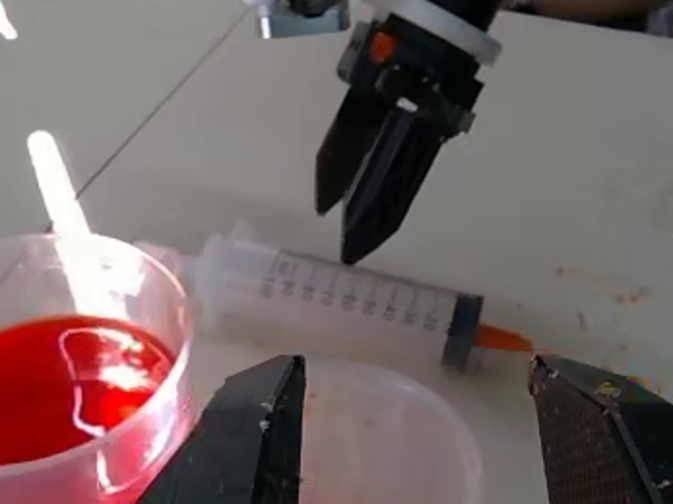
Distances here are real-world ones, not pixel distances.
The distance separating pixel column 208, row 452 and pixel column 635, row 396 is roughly 44 mm.
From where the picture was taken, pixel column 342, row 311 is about 359 mm away.
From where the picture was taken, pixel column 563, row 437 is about 89 mm away.
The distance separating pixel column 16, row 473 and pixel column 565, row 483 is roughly 159 mm.
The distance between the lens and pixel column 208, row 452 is 72 mm.
